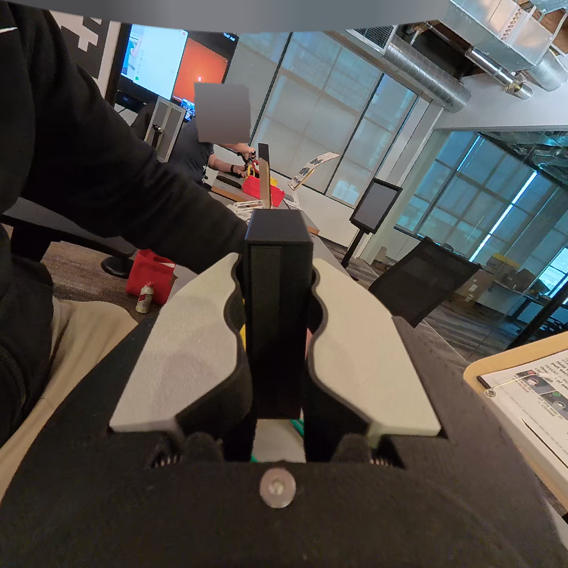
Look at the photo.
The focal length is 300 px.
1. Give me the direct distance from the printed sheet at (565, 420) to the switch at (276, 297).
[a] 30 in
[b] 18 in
[b]
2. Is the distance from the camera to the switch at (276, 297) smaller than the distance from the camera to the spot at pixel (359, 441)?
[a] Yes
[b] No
[b]
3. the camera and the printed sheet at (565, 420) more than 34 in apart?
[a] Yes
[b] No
[b]
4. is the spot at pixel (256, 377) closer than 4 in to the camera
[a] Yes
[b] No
[b]
